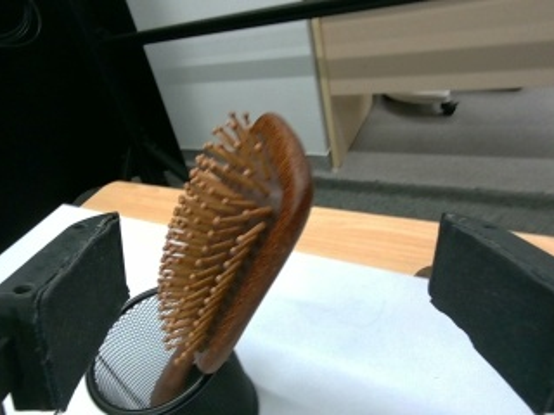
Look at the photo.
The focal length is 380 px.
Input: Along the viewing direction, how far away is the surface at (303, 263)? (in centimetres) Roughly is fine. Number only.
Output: 38
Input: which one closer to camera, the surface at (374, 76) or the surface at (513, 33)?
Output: surface at (513, 33)
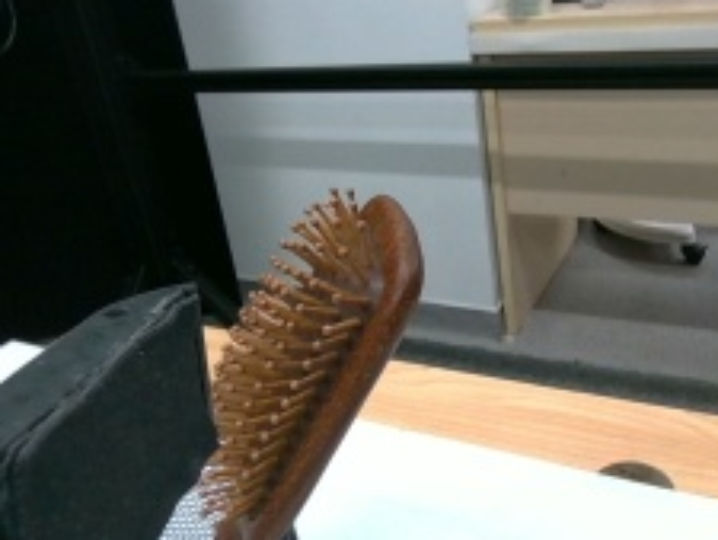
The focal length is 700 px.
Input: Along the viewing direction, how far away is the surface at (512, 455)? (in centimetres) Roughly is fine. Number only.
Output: 42
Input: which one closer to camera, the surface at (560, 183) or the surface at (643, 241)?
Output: surface at (560, 183)
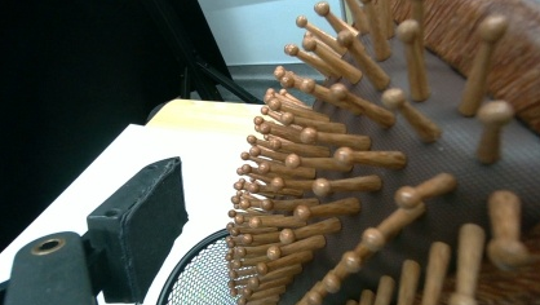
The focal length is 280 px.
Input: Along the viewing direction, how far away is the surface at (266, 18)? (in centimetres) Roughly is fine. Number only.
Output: 136
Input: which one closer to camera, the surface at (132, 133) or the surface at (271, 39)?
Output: surface at (132, 133)
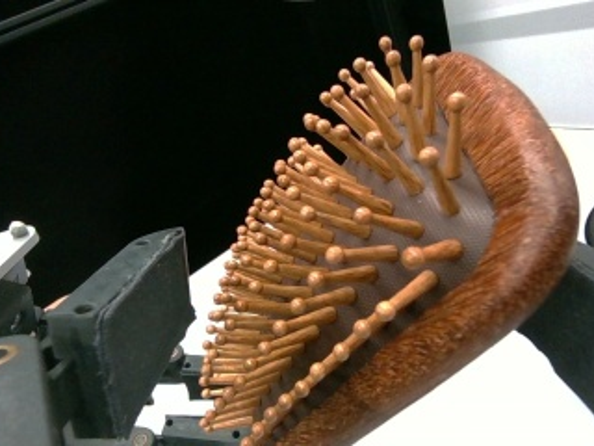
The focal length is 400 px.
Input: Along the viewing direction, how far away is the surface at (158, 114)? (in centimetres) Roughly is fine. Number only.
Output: 118
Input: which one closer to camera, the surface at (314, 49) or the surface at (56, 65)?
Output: surface at (56, 65)
